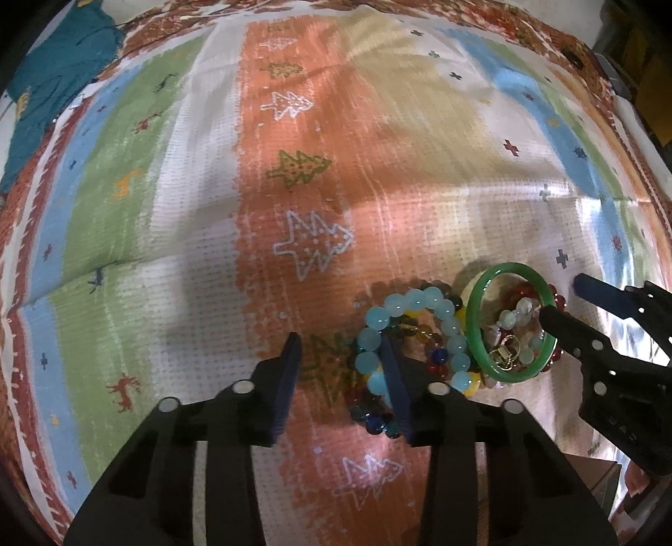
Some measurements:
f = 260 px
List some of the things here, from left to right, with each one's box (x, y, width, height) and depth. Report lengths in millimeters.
1. multicolored bead bracelet: [346, 281, 135, 157], 119 mm
2. multicolored bead bracelet: [489, 281, 78, 92], 131 mm

